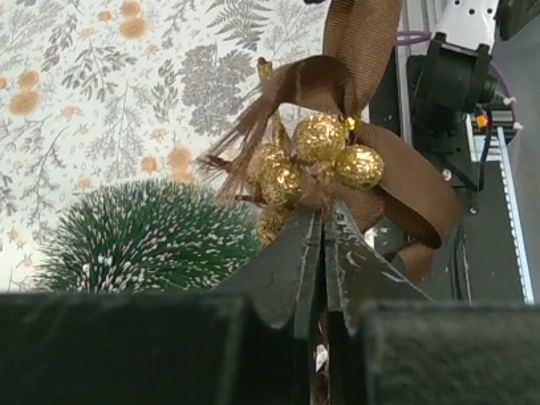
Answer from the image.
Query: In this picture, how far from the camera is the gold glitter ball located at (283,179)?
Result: Approx. 13.2 cm
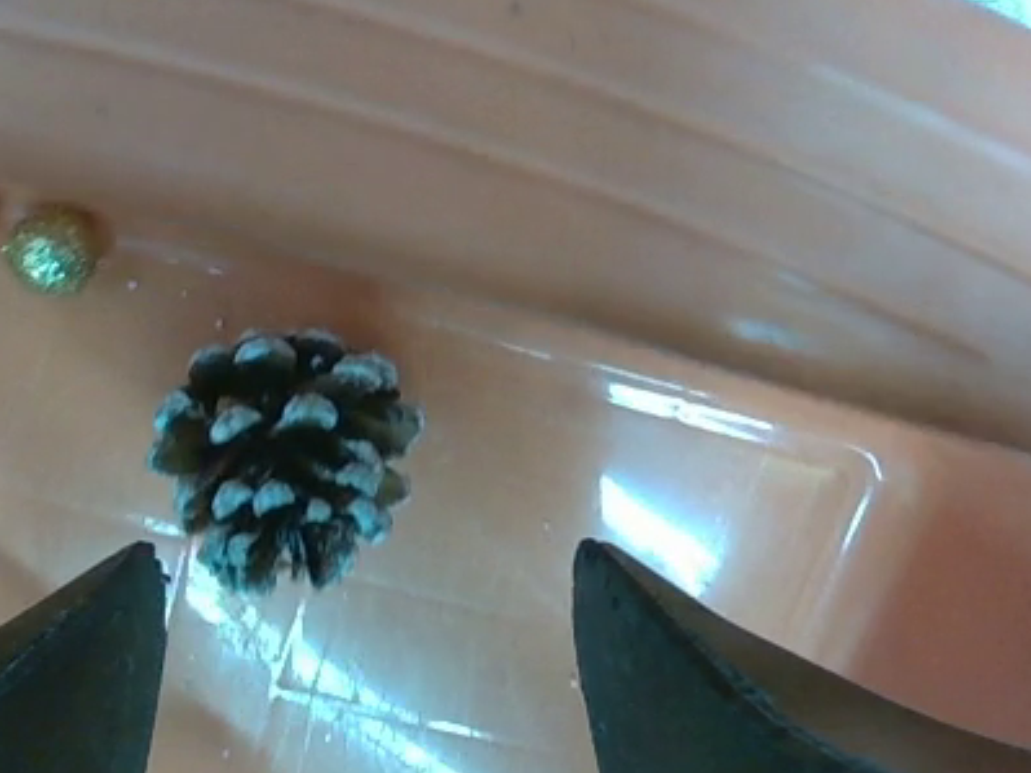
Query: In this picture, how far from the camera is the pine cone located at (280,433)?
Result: Approx. 13.8 cm
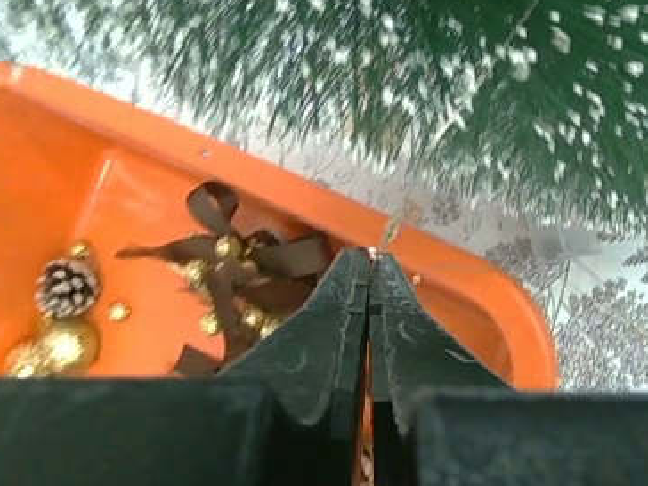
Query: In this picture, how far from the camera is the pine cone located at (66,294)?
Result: Approx. 45.3 cm
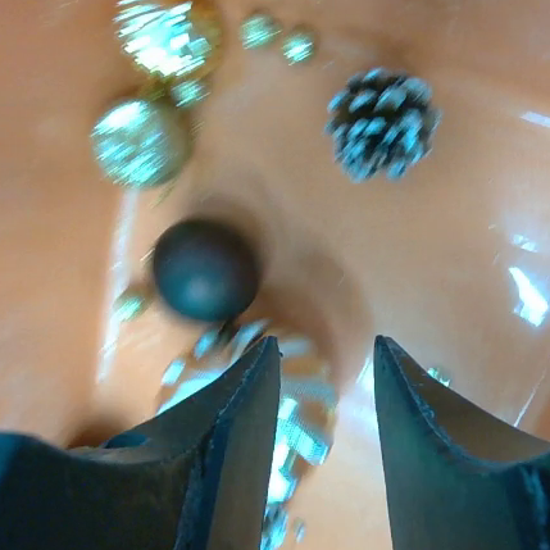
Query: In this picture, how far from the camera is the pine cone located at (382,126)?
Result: Approx. 17.0 cm
